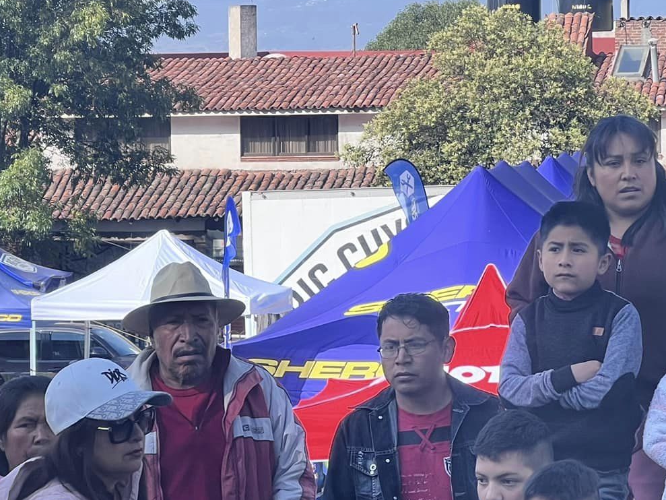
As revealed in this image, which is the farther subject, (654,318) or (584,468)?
(654,318)

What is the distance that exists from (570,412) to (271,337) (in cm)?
239

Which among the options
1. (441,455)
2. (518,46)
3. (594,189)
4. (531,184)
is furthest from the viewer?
(518,46)

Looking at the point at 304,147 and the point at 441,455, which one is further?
the point at 304,147

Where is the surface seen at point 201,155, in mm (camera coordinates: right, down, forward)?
(-3356, -2408, 39390)

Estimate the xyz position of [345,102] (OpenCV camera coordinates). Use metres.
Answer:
(0.31, -3.75, 38.67)

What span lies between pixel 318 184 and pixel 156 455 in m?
32.2

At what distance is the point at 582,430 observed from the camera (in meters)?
5.62

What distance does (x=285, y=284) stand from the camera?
11.9m

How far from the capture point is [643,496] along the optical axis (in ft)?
19.7

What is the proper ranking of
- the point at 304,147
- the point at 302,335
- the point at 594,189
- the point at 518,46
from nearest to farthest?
the point at 594,189 < the point at 302,335 < the point at 518,46 < the point at 304,147

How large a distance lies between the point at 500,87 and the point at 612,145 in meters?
23.8

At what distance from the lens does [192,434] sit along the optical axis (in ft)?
17.1

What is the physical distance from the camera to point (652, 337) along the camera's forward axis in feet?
19.5

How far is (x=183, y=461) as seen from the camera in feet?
17.0

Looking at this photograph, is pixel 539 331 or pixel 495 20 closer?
pixel 539 331

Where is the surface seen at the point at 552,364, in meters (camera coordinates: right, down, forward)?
(0.82, 0.43, 5.66)

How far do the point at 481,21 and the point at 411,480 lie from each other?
26536 mm

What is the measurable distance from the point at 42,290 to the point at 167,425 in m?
14.6

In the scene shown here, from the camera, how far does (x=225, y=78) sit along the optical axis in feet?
136

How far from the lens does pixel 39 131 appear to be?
2938 centimetres

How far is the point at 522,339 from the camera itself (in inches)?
228

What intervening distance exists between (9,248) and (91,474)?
2561cm
